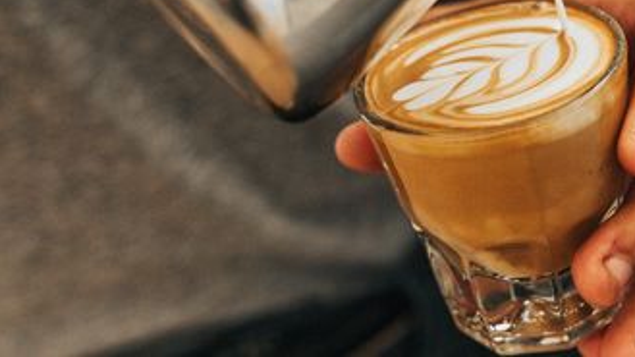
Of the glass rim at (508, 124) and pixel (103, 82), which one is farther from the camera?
pixel (103, 82)
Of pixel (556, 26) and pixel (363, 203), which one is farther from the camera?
pixel (363, 203)
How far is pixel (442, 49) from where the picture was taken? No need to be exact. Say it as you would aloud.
five hundred fifty-seven millimetres
